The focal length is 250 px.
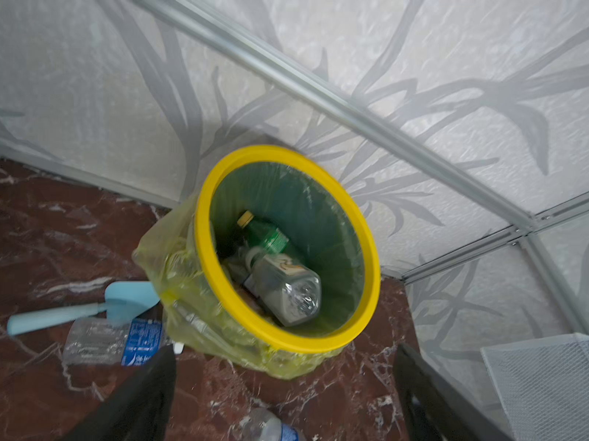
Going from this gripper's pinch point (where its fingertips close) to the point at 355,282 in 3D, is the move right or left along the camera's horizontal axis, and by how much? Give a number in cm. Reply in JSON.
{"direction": "right", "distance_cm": 9.6}

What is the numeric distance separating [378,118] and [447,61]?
0.371 feet

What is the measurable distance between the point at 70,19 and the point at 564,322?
104.8 centimetres

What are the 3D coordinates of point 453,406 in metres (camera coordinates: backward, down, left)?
(-0.066, 0.045, -0.041)

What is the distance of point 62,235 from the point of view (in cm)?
43.6

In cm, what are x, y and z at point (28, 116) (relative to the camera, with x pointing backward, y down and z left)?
(-42.0, -17.3, 47.4)

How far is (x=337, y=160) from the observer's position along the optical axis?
0.515m

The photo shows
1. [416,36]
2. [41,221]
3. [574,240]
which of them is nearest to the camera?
[416,36]

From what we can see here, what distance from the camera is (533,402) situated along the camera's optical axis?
1.837 feet

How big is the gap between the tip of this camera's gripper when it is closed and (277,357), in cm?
18.4

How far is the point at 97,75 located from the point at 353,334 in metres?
0.511

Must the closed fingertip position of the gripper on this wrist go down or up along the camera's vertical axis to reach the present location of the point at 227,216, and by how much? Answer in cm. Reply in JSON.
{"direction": "up", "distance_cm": 5.6}

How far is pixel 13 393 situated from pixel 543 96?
0.889 meters

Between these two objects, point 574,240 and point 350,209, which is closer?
point 350,209

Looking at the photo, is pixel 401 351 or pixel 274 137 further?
pixel 274 137

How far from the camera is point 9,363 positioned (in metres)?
0.335

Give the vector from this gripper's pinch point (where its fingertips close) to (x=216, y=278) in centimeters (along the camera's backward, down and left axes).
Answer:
(-14.8, 0.3, 7.3)

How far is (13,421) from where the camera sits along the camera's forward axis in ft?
1.035

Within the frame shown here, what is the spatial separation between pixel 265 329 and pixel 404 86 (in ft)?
1.278

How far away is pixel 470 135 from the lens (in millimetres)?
469

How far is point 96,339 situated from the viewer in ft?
1.154

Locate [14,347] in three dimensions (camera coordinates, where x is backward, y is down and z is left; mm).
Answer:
(-345, 174, 411)

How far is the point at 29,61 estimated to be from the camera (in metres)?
0.350

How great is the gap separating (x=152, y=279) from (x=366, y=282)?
279 millimetres

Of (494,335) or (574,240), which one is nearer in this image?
(574,240)

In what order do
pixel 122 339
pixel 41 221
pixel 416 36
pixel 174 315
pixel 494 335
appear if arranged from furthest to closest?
1. pixel 494 335
2. pixel 41 221
3. pixel 122 339
4. pixel 416 36
5. pixel 174 315

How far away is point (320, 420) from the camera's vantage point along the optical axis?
0.525m
